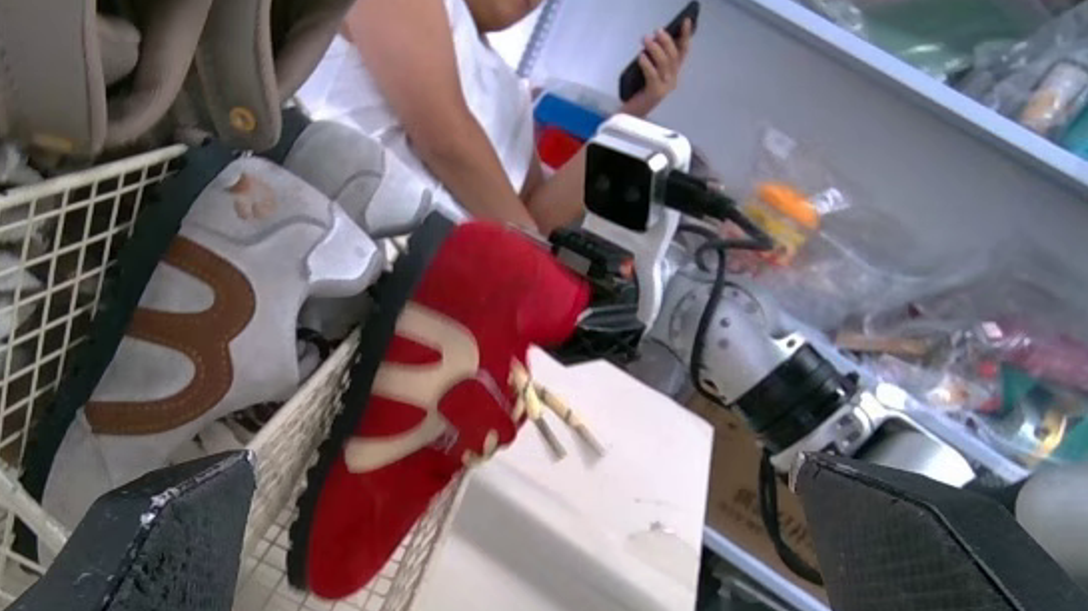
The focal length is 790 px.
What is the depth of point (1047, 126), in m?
1.355
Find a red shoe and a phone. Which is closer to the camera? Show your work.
Red shoe: pixel (438, 390), depth ≈ 29.8 cm
Phone: pixel (633, 76), depth ≈ 119.7 cm
Compare the depths: 29.8 < 119.7
Closer to the camera: red shoe
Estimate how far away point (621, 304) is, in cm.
37.7
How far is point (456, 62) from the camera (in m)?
1.066
